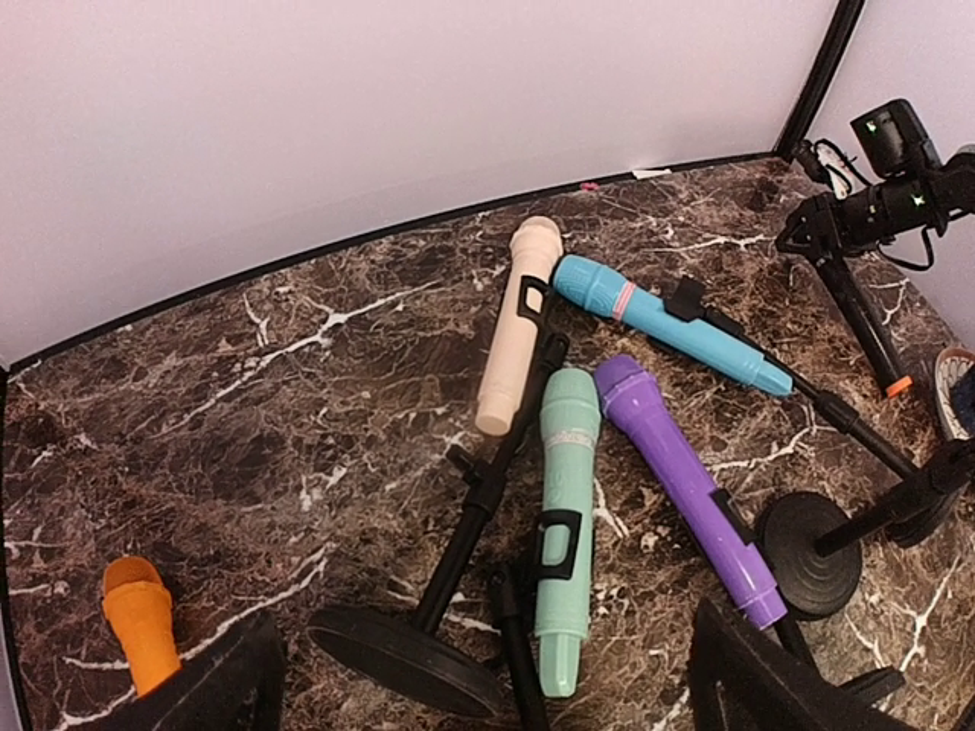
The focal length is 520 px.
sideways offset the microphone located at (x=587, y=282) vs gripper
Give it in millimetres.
right by 94
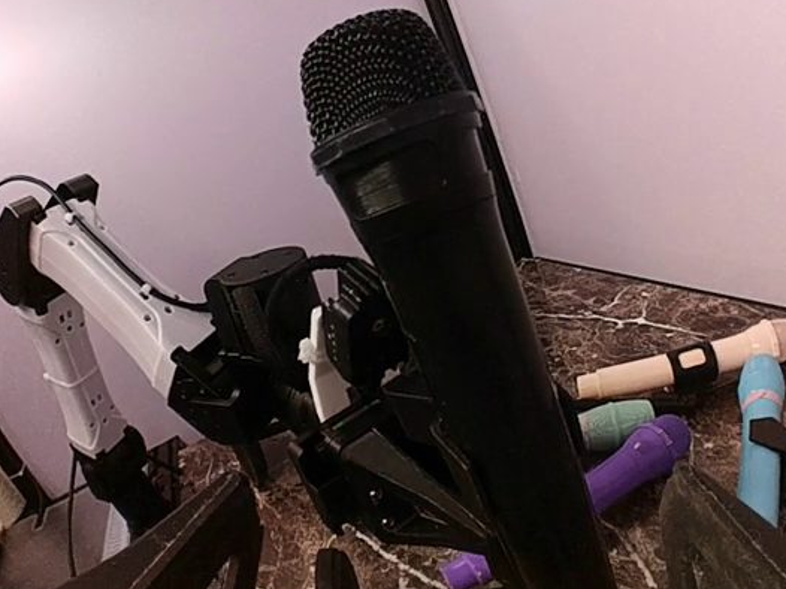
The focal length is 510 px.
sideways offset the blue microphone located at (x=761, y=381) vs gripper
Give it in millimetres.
right by 262
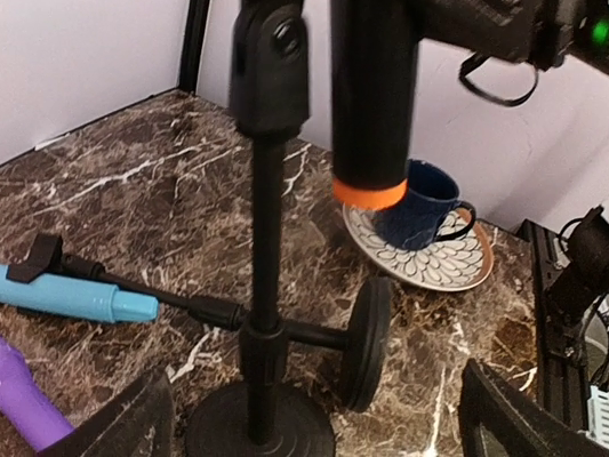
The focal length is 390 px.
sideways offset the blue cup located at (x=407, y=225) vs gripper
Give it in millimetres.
right by 113
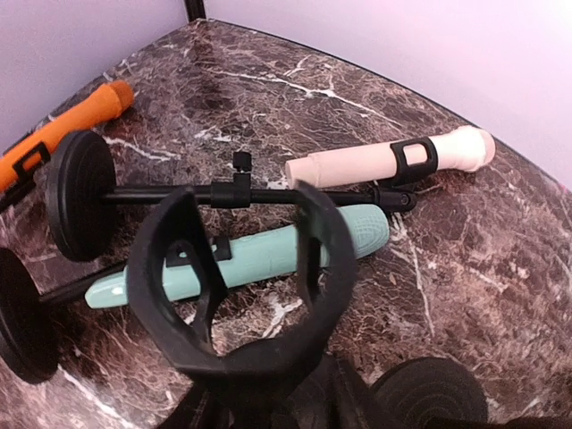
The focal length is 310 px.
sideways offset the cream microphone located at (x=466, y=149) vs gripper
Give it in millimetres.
right by 187
